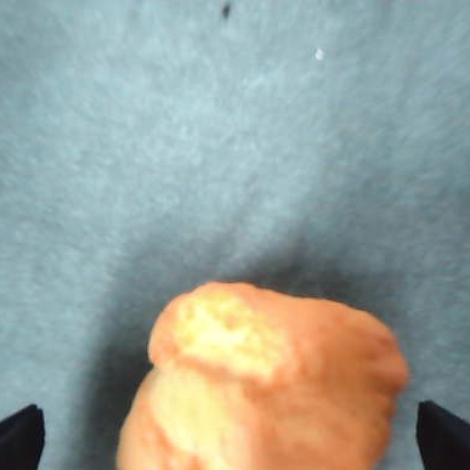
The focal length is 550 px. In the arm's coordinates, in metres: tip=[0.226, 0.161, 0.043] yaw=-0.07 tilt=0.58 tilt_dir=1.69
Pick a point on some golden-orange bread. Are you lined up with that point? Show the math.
Golden-orange bread: at (256, 431)
Where the gripper would land: (233, 421)
Gap right in the image ~ 0.006 m
Gap up in the image ~ -0.001 m
Image right, in the arm's axes = (cos(yaw), sin(yaw)) = (cos(-0.07), sin(-0.07)) = (0.998, -0.070)
Image up, in the arm's axes = (-sin(yaw), cos(yaw)) = (0.070, 0.998)
Move = gap right * image right + gap up * image up = 0.006 * (0.998, -0.070) + (-0.001) * (0.070, 0.998) = (0.006, -0.001) m
New position = tip + move = (0.226, 0.161) + (0.006, -0.001) = (0.232, 0.160) m
Length of the move = sqrt(0.006**2 + (-0.001)**2) = 0.006 m
Lined up (within 0.02 m)? 0.006 < 0.02, so yes
